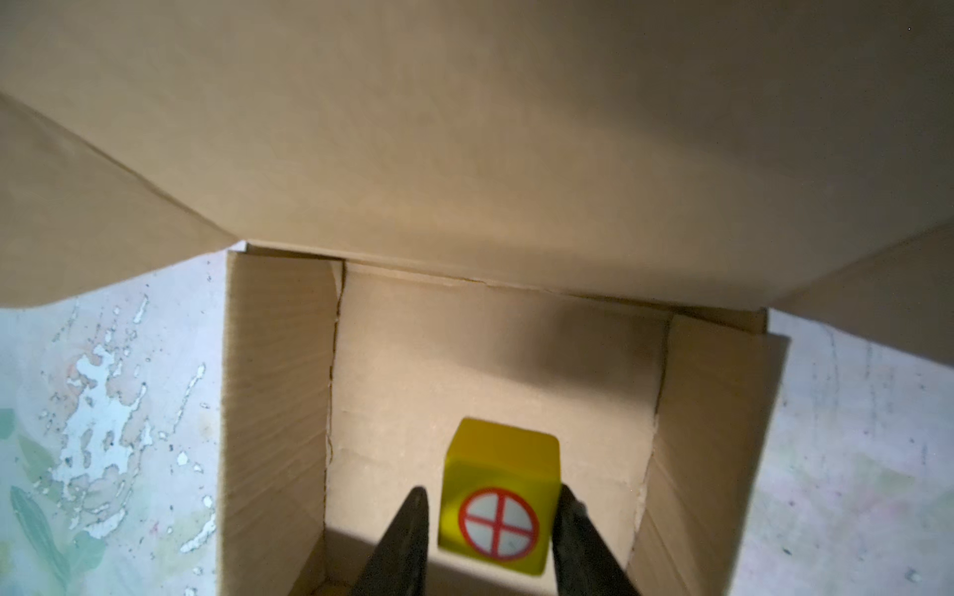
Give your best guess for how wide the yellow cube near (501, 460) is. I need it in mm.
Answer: Roughly 28 millimetres.
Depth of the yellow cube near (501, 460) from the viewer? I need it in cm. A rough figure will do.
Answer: About 8 centimetres.
